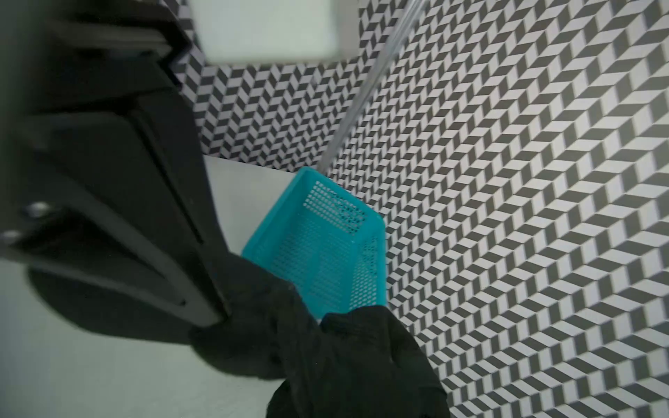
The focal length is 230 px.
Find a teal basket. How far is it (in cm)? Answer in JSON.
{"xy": [317, 241], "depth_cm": 59.8}
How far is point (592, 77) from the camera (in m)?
0.35
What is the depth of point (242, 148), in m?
0.65
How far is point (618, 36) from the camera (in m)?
0.34
